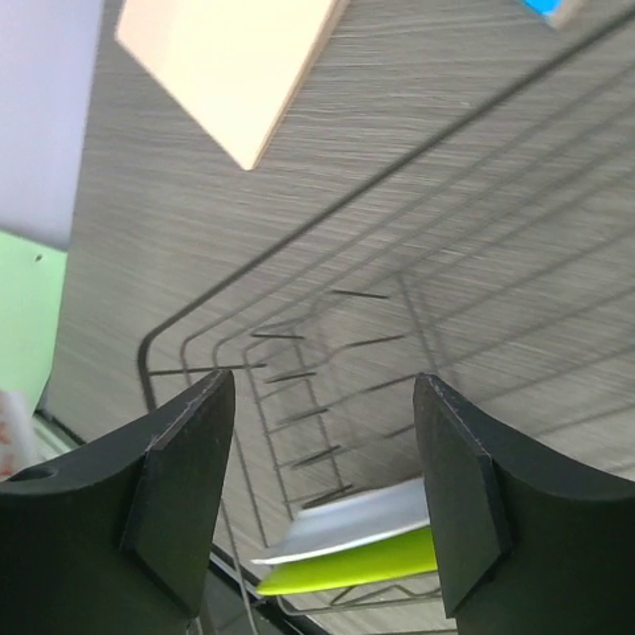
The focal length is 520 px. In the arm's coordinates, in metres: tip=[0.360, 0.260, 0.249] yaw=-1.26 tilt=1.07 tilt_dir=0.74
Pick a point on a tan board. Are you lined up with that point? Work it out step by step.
Tan board: at (233, 60)
Going straight down, the gripper lands at: (540, 359)
Error right in the image ≈ -0.272 m
Error up in the image ≈ 0.278 m
Image right, in the arm's axes = (cos(yaw), sin(yaw)) = (cos(-1.26), sin(-1.26)) = (0.306, -0.952)
Image up, in the arm's axes = (-sin(yaw), cos(yaw)) = (0.952, 0.306)
Move = error right · image right + error up · image up = -0.272 · (0.306, -0.952) + 0.278 · (0.952, 0.306) = (0.181, 0.344) m
Goal = tip + move = (0.360, 0.260) + (0.181, 0.344) = (0.541, 0.604) m
Distance to move = √(0.181² + 0.344²) = 0.389 m
Lined up (within 0.02 m)? 0.389 ≥ 0.02, so no
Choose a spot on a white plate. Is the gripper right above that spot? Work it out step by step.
White plate: at (369, 516)
Going straight down, the gripper lands at: (540, 359)
Error right in the image ≈ -0.058 m
Error up in the image ≈ -0.081 m
Image right, in the arm's axes = (cos(yaw), sin(yaw)) = (cos(-1.26), sin(-1.26)) = (0.306, -0.952)
Image up, in the arm's axes = (-sin(yaw), cos(yaw)) = (0.952, 0.306)
Move = error right · image right + error up · image up = -0.058 · (0.306, -0.952) + (-0.081) · (0.952, 0.306) = (-0.095, 0.030) m
Goal = tip + move = (0.360, 0.260) + (-0.095, 0.030) = (0.265, 0.290) m
Distance to move = √((-0.095)² + 0.030²) = 0.100 m
Lined up (within 0.02 m)? 0.100 ≥ 0.02, so no
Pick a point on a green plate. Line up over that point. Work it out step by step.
Green plate: at (406, 554)
Going straight down, the gripper lands at: (540, 359)
Error right in the image ≈ -0.029 m
Error up in the image ≈ -0.090 m
Image right, in the arm's axes = (cos(yaw), sin(yaw)) = (cos(-1.26), sin(-1.26)) = (0.306, -0.952)
Image up, in the arm's axes = (-sin(yaw), cos(yaw)) = (0.952, 0.306)
Move = error right · image right + error up · image up = -0.029 · (0.306, -0.952) + (-0.090) · (0.952, 0.306) = (-0.095, 0.000) m
Goal = tip + move = (0.360, 0.260) + (-0.095, 0.000) = (0.265, 0.260) m
Distance to move = √((-0.095)² + 0.000²) = 0.095 m
Lined up before the move (within 0.02 m)? 0.095 ≥ 0.02, so no
